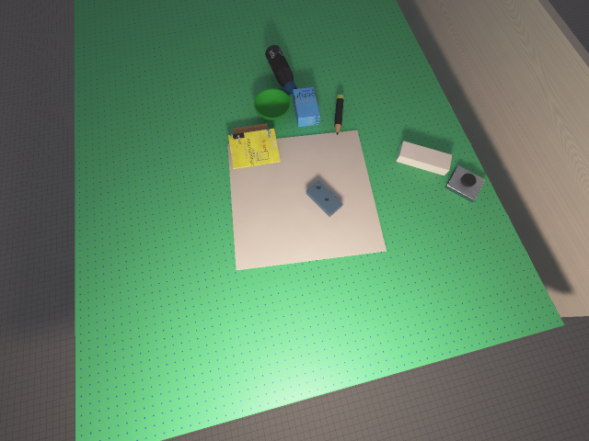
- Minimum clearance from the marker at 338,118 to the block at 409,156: 14.7 cm
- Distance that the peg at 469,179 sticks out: 0.7 cm
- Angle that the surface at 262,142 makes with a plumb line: 79°
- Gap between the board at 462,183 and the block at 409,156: 1.4 cm
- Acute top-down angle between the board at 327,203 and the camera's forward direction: 44°
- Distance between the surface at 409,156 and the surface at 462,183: 13.2 cm
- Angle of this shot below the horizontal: 70°
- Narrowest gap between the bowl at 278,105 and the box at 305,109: 0.9 cm
